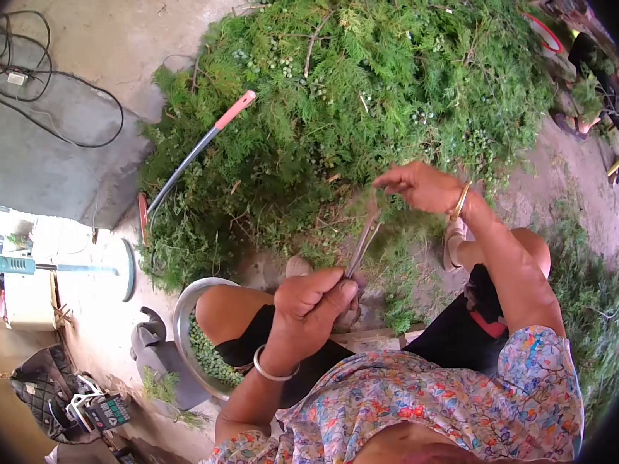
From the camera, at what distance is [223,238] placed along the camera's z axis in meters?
0.867

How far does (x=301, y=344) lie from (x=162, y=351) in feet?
2.736

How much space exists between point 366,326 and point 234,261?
0.532m

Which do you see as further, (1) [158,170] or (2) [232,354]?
(1) [158,170]

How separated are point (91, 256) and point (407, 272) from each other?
2.141 meters

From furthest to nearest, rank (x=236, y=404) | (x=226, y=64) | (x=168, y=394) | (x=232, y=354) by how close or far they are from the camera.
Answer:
(x=168, y=394)
(x=226, y=64)
(x=232, y=354)
(x=236, y=404)

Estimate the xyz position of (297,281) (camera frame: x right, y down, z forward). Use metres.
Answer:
(-0.011, 0.044, 0.209)

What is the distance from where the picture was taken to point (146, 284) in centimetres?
103.1

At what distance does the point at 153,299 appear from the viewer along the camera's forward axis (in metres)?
0.997

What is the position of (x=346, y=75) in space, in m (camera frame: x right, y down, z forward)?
(0.099, -0.397, 0.506)

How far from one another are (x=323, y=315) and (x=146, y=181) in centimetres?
95.0

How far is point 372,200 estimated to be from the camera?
759 mm

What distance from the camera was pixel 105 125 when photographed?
0.643 m

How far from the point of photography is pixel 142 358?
677mm

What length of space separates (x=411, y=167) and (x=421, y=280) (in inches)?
19.37

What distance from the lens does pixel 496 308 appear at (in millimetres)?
254

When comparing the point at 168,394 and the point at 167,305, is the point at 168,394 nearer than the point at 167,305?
Yes

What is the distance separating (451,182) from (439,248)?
492 millimetres

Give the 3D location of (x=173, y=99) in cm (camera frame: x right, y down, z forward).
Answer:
(-42.8, -41.6, 57.7)

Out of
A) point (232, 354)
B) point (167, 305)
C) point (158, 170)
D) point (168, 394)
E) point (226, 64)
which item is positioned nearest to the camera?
point (232, 354)

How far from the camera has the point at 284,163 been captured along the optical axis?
0.672 meters

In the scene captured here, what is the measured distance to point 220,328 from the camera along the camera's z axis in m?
0.374
